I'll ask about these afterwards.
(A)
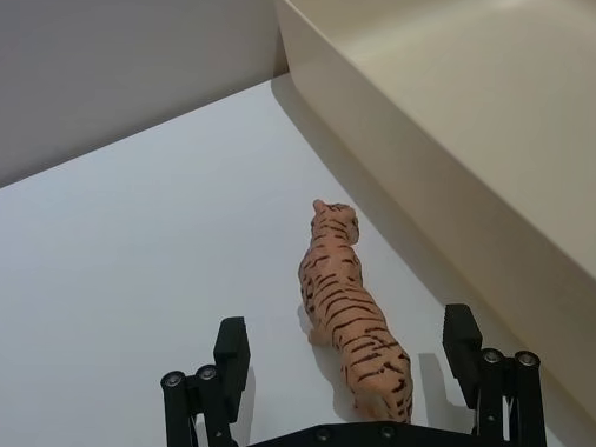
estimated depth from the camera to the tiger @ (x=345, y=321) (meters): 0.158
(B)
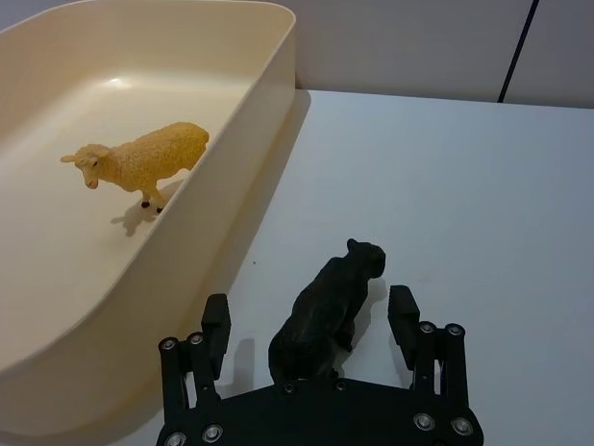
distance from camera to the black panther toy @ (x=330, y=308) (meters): 0.163
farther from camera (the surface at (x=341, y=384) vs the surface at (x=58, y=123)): surface at (x=58, y=123)
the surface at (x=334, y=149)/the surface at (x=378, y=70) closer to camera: surface at (x=334, y=149)
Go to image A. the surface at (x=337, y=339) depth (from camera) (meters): 0.158
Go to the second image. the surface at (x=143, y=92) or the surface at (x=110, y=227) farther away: surface at (x=143, y=92)
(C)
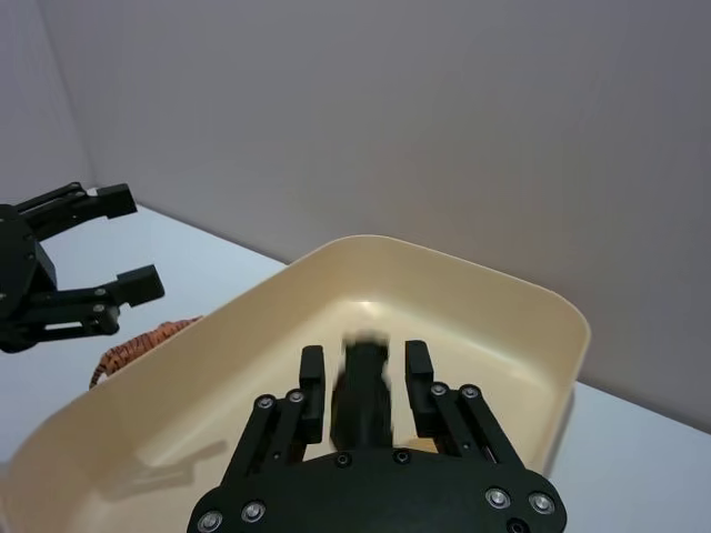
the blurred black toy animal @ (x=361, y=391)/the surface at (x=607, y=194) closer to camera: blurred black toy animal @ (x=361, y=391)
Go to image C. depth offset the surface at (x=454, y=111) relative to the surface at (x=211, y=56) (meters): -0.116
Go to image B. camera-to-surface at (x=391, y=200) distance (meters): 0.275
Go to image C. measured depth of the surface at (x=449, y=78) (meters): 0.340
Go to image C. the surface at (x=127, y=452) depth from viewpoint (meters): 0.304
